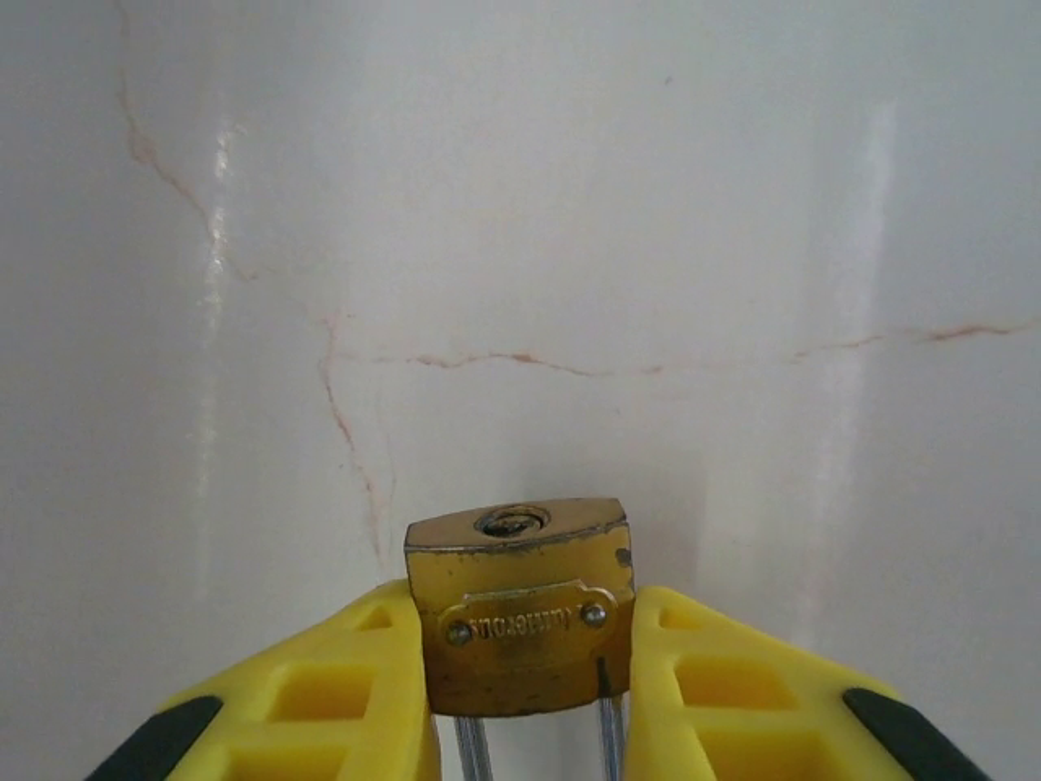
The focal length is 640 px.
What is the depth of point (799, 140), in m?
0.11
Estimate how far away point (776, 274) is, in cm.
10.9
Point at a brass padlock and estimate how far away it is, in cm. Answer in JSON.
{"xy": [522, 586], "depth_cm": 8.0}
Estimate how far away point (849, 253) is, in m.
0.11
